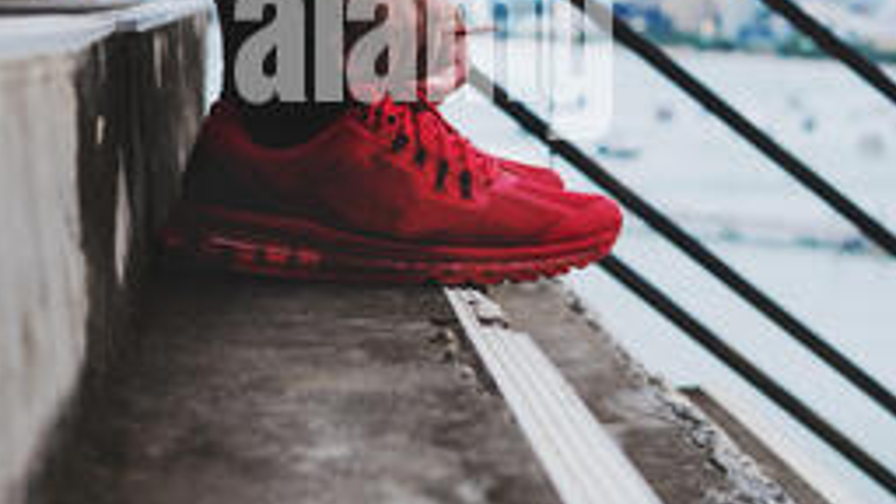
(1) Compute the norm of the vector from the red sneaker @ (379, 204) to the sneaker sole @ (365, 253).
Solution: approximately 1.3in
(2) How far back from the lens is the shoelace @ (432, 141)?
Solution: approximately 43.6in
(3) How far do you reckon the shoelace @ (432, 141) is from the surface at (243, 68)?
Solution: approximately 5.4in
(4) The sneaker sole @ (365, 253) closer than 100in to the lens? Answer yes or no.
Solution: yes
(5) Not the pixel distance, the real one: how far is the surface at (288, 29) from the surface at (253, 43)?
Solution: approximately 1.3in
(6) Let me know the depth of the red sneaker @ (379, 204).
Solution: approximately 42.6in
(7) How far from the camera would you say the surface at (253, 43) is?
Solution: approximately 43.7in
